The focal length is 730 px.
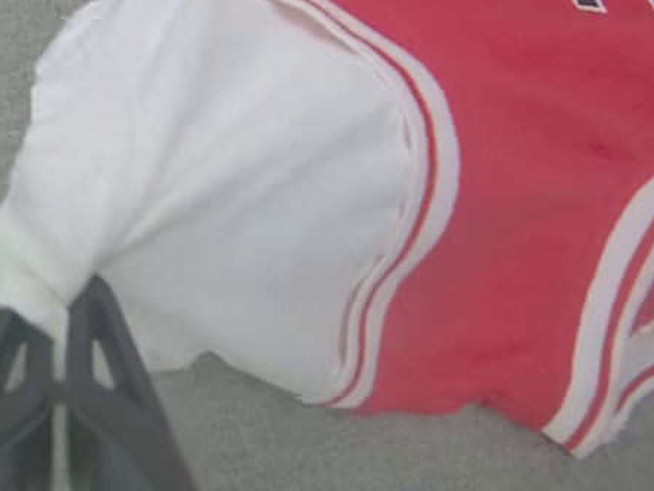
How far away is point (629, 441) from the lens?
248 mm

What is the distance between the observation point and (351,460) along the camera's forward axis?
0.21 metres

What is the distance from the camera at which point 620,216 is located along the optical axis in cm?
24.9

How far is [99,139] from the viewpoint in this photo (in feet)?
0.38

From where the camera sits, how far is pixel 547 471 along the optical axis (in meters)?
0.23

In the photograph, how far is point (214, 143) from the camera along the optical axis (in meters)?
0.13

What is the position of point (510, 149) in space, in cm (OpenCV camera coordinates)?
(5.1, -2.8, 24.0)

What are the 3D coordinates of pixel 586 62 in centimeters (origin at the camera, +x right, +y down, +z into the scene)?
(7.9, -5.9, 26.5)

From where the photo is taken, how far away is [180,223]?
12.4 cm

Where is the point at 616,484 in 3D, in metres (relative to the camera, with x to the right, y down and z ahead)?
(0.081, 0.070, 0.243)

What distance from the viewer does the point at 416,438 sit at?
0.22m

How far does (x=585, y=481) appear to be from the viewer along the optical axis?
239mm
